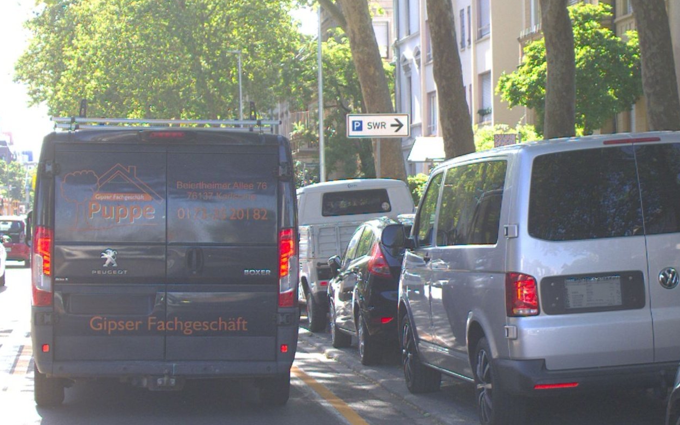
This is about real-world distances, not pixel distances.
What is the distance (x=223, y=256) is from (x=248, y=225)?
0.29 metres

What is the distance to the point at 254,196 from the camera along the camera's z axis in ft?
45.1

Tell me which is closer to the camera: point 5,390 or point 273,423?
point 273,423

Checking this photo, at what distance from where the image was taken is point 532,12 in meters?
61.1

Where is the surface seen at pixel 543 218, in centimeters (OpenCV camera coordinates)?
(128, 4, 1186)

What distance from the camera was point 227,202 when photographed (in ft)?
45.1

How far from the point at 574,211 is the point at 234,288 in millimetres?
2983

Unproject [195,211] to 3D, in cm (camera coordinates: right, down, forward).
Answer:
(-105, 0, 1370)

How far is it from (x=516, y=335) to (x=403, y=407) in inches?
124

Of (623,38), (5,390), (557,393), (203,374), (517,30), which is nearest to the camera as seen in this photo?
(557,393)

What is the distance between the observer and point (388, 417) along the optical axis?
14246 mm

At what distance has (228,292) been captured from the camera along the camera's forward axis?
44.9 feet

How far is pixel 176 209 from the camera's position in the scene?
538 inches

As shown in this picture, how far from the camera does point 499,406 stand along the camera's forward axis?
12536mm

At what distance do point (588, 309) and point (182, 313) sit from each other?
3274mm

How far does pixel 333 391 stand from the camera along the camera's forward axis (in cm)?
1618

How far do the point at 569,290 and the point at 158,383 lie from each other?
11.0 feet

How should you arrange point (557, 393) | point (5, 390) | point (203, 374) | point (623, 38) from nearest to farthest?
point (557, 393) → point (203, 374) → point (5, 390) → point (623, 38)

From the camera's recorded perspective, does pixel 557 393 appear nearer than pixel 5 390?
Yes

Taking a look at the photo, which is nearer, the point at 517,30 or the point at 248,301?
the point at 248,301

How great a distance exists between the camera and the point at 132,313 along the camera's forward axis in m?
13.7

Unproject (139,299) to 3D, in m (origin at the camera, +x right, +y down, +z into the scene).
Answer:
(-1.46, 0.63, 13.62)

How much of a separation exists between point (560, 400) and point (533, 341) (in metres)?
0.40
